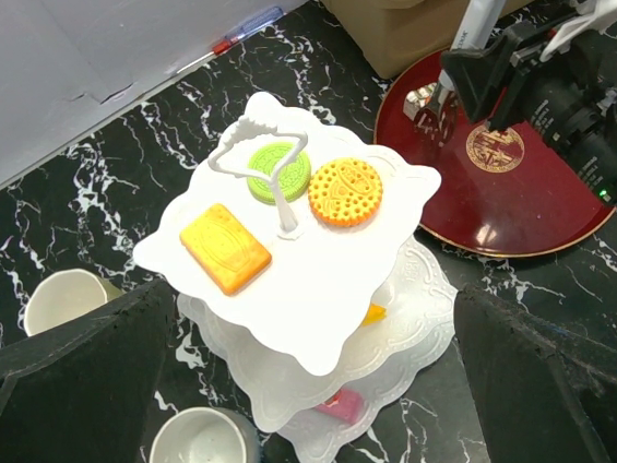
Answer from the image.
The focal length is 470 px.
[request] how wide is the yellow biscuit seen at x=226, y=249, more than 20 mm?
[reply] yes
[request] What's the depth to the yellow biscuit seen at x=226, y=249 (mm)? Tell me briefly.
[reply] Estimated at 295 mm.
